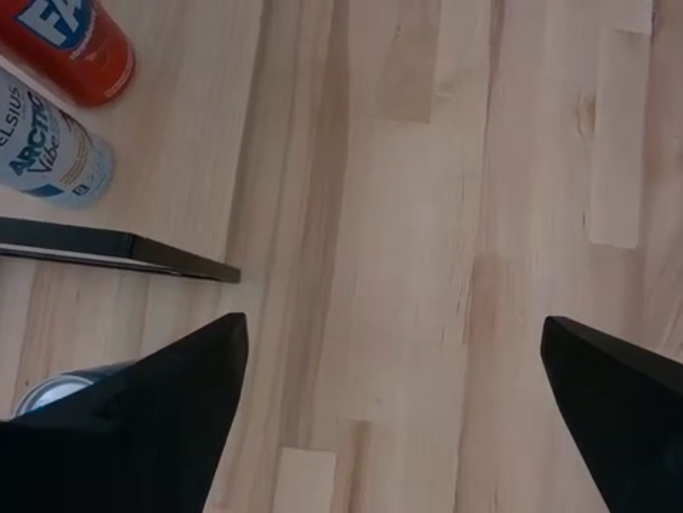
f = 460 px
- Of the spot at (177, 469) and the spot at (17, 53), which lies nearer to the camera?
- the spot at (177, 469)
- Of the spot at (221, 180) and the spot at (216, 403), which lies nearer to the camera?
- the spot at (216, 403)
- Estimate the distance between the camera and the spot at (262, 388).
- about 0.356 metres
